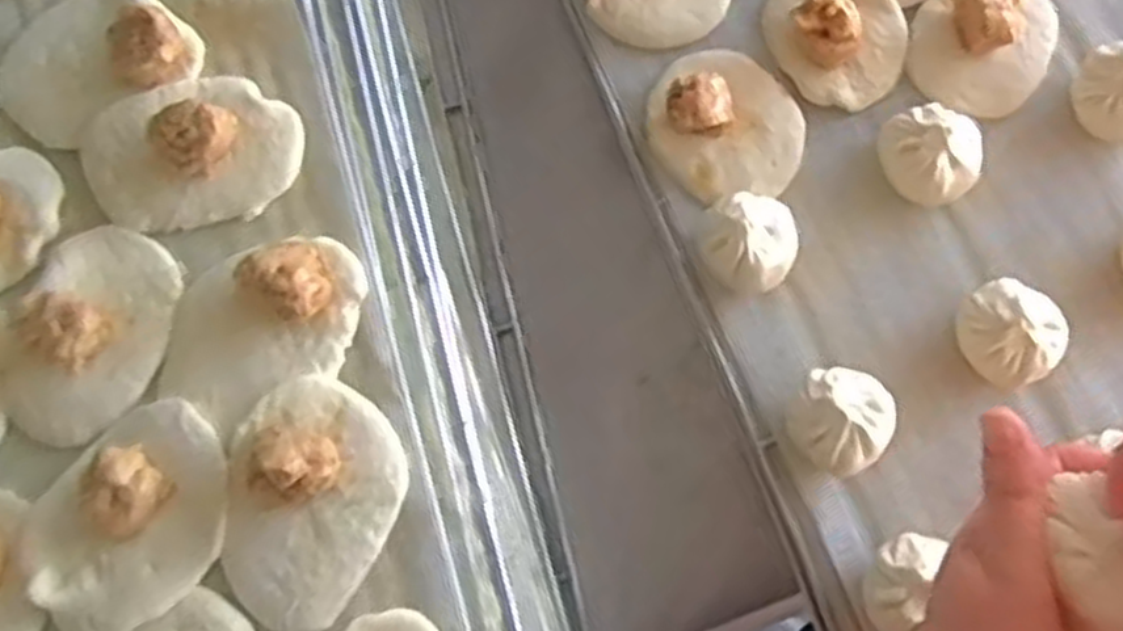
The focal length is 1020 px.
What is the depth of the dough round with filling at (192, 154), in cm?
52.0
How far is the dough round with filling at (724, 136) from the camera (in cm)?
57.8
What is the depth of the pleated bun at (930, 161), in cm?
56.0
